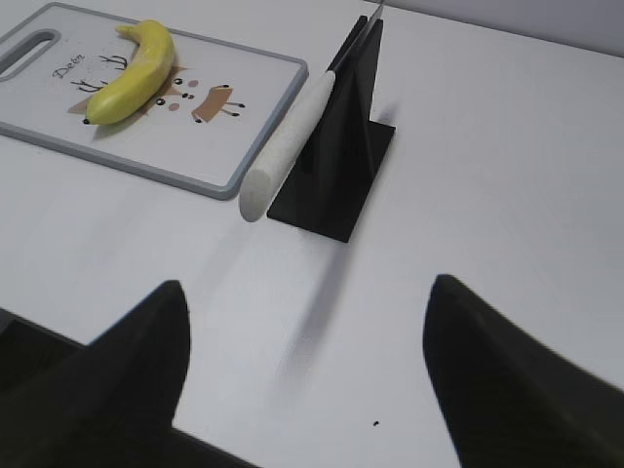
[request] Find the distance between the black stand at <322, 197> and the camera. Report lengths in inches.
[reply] Depth: 15.7 in.
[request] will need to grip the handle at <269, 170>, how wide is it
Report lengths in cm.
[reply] About 1.8 cm.
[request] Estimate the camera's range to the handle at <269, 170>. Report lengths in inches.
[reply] Estimated at 10.2 in.
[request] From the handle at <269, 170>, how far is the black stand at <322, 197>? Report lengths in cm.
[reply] ~14.3 cm
